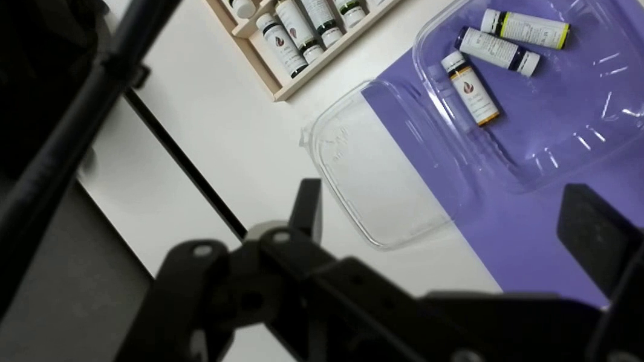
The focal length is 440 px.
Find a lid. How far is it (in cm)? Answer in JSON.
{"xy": [378, 164], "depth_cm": 50.0}
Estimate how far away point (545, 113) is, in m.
0.44
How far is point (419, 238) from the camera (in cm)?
49.7
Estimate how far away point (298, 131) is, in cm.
52.3
